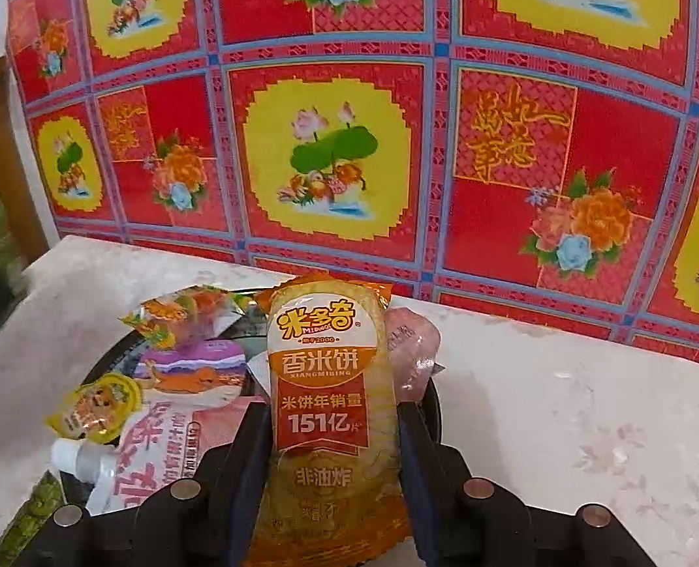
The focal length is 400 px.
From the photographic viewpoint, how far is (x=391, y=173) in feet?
0.782

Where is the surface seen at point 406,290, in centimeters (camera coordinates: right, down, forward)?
(4.0, 0.5, 28.2)

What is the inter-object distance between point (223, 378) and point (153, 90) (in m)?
0.230

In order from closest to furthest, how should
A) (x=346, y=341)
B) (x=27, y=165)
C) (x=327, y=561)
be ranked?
(x=327, y=561)
(x=346, y=341)
(x=27, y=165)

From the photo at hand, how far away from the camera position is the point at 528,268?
9.40 inches

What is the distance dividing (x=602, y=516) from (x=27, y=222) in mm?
597

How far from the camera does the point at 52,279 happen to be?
293 mm

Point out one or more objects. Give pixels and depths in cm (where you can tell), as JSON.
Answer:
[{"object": "green packet", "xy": [21, 518]}, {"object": "purple-lidded cup", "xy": [198, 368], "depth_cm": 18.0}, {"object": "pink packet", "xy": [410, 348], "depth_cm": 15.4}, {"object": "white flowered tabletop", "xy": [596, 427], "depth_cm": 16.4}, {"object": "orange rice cracker packet", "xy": [322, 394], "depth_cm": 11.1}, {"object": "yellow jelly cup", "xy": [96, 404], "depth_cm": 15.0}]

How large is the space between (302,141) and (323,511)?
217 millimetres

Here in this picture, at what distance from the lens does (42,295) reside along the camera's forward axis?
0.273m

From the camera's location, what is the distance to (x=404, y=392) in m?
0.147

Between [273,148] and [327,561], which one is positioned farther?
[273,148]

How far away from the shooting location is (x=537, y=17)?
6.16 inches

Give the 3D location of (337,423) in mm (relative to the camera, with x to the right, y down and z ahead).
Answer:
(-3, 38, 105)

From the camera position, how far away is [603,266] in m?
0.217

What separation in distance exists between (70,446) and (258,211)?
0.685 feet

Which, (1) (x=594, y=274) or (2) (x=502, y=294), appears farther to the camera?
(2) (x=502, y=294)

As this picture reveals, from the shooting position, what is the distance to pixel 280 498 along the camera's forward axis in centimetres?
9.8
